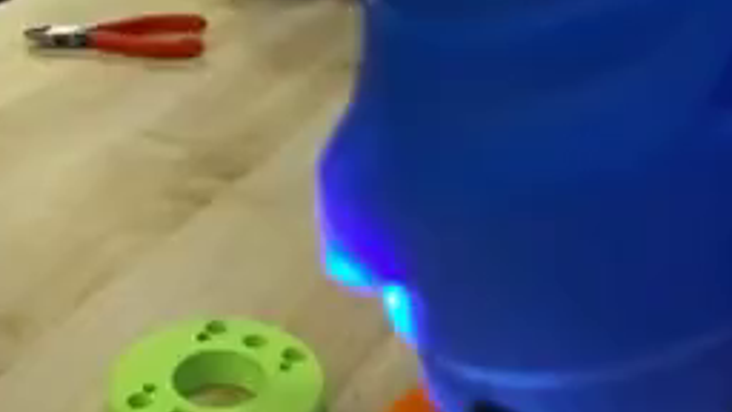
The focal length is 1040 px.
Could you figure out which of point (287, 104) and point (310, 399) is farther away? -> Point (287, 104).
Could you figure out which of point (253, 7) and point (278, 321) is farther away? -> Point (253, 7).
Could you figure out which of point (110, 393) and point (121, 276) is farther away? -> Point (121, 276).
distance camera point (207, 321)
(Unit: cm) -> 44.5cm.
Estimate the true distance between point (278, 321) and point (310, 399). (Unit: cm) -> 8.4cm.
If I drew a straight line from point (287, 104) to point (207, 321), how long would it be in cm? -> 28.2cm.
Distance between point (253, 7) and point (110, 393) please
(Unit: cm) -> 52.0cm.
